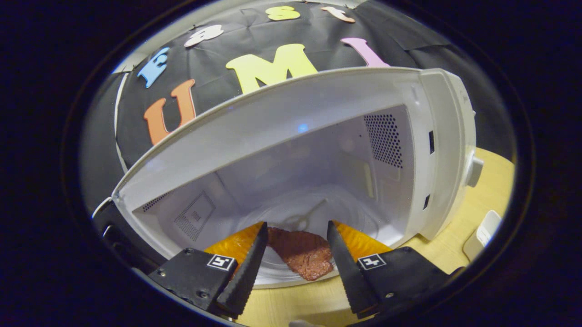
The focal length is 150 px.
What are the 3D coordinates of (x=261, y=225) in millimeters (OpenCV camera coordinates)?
(-32, 66, 137)

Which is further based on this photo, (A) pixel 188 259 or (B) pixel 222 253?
(B) pixel 222 253

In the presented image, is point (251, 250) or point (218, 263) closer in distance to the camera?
point (218, 263)

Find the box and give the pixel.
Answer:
[484,231]

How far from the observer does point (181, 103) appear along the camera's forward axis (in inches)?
16.36

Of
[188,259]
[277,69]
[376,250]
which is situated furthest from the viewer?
[277,69]

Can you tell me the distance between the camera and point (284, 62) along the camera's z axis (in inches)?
17.83

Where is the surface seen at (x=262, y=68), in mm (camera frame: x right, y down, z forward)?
(-120, -452, 452)

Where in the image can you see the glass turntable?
(291, 211)

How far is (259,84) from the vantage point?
1.541 ft

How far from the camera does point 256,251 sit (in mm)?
92

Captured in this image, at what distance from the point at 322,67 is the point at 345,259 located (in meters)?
0.68

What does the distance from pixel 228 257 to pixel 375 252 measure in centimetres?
9.8

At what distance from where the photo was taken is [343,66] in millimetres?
459

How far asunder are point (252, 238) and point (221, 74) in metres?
0.65

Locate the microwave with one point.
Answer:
(445, 149)

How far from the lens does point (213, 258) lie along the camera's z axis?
0.206 ft

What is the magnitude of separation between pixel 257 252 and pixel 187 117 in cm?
59.6

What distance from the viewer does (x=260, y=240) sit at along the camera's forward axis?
0.11m

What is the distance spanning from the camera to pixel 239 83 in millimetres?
453
